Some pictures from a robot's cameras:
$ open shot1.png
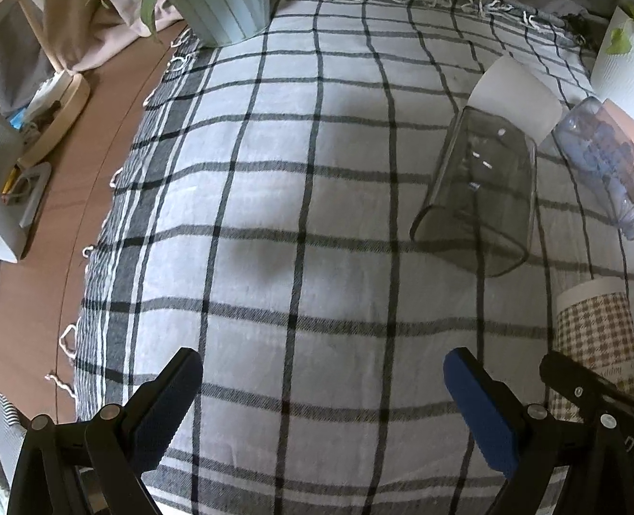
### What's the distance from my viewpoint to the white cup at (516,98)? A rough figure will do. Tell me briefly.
About 15 centimeters from the camera.

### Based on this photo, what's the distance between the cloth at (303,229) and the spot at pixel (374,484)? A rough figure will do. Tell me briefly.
Just about 17 centimeters.

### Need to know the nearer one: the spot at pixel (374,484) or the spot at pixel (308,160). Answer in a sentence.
That's the spot at pixel (374,484).

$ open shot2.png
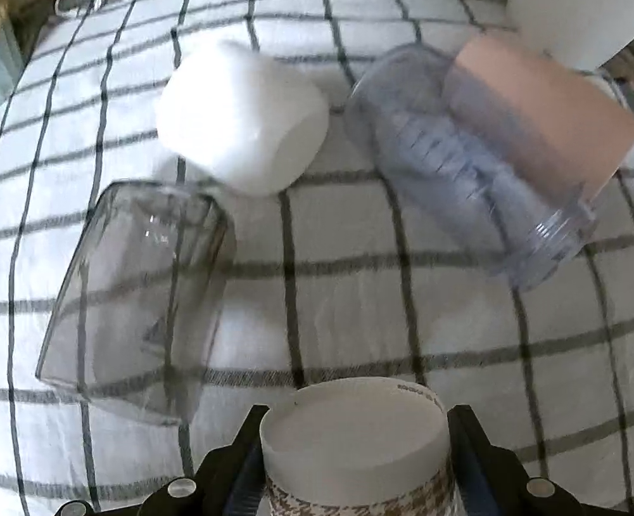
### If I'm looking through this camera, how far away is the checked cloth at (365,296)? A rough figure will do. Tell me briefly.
Estimated at 18 centimeters.

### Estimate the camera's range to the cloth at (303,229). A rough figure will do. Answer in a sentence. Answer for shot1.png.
The depth is 19 centimeters.

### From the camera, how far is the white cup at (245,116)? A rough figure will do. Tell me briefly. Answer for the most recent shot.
Around 16 centimeters.

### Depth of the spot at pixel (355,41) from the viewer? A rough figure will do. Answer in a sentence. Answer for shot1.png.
That's 26 centimeters.

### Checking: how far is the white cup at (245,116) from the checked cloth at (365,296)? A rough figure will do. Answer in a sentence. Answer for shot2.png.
The distance is about 10 centimeters.

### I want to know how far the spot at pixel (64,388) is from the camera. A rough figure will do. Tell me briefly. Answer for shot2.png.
Maybe 12 centimeters.

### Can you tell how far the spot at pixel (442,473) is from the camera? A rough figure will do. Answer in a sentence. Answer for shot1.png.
I'd say 13 centimeters.

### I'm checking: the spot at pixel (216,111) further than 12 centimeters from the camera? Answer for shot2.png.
Yes

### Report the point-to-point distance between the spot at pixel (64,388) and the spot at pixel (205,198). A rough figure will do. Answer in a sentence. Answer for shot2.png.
I get 9 centimeters.

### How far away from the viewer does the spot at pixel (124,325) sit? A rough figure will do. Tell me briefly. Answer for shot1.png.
Estimated at 18 centimeters.

